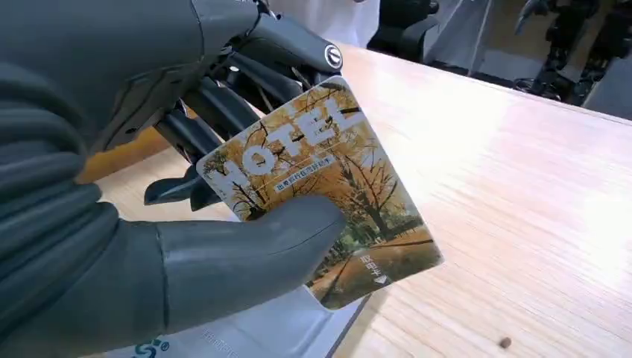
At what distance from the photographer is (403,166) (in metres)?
0.30

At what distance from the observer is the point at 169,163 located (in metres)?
0.29

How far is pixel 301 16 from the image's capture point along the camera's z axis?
0.72 metres

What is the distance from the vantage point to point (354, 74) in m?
0.47

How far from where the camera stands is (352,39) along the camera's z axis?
2.618 feet

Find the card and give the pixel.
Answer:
[321,191]
